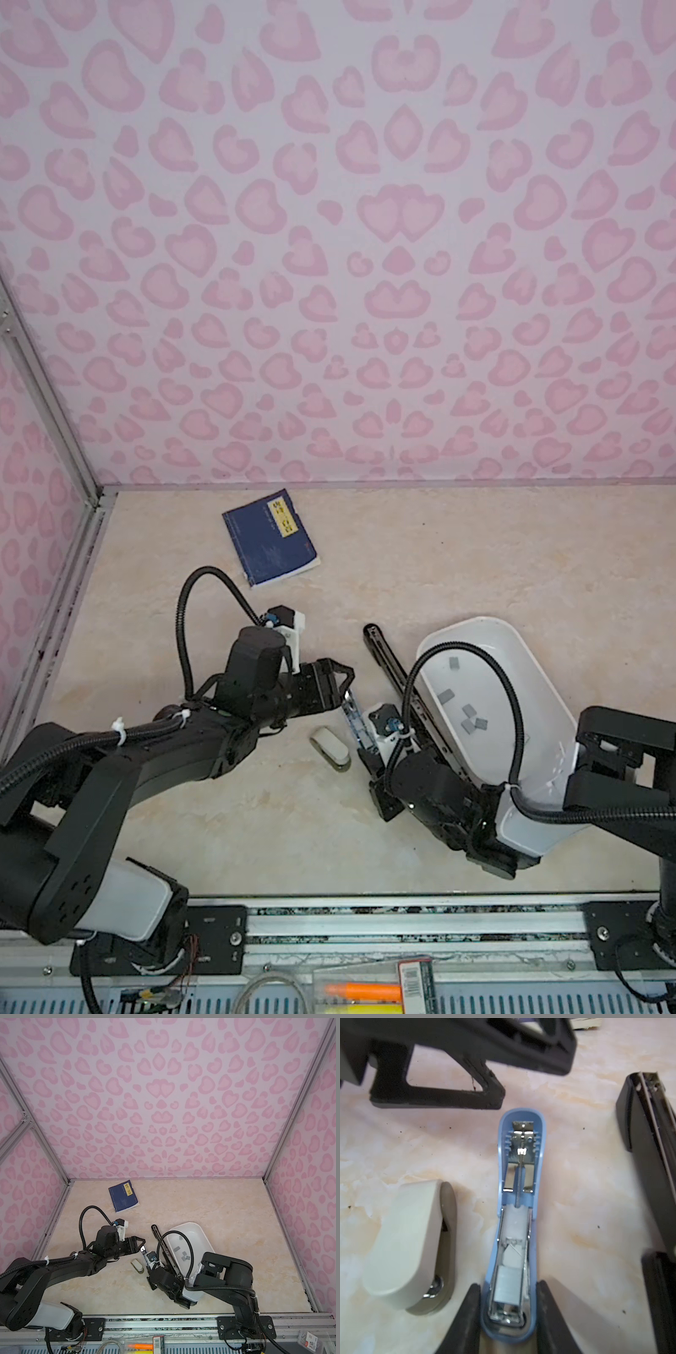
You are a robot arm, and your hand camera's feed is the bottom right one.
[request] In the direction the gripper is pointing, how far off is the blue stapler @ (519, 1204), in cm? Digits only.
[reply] 3.0
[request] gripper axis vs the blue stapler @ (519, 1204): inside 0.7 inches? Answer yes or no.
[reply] no
